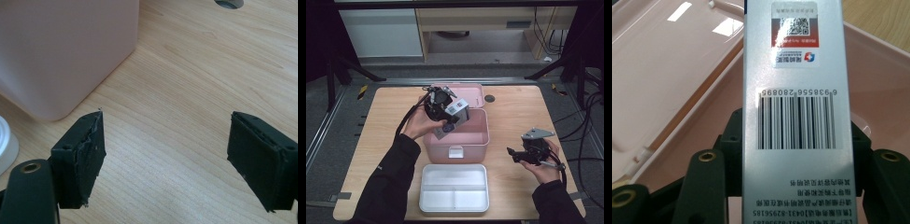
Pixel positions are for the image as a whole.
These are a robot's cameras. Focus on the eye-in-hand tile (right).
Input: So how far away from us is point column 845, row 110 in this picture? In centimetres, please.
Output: 7.2 centimeters
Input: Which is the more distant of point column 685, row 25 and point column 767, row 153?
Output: point column 685, row 25
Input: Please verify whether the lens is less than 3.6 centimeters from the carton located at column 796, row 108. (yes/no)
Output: no
